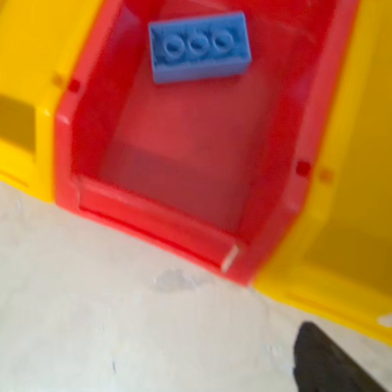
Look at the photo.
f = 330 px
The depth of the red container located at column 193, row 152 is 0.23 metres.
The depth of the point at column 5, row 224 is 0.22 metres.
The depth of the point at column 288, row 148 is 0.17 metres.
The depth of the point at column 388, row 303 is 0.19 metres.
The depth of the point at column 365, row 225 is 0.23 metres.
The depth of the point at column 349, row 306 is 0.19 metres.
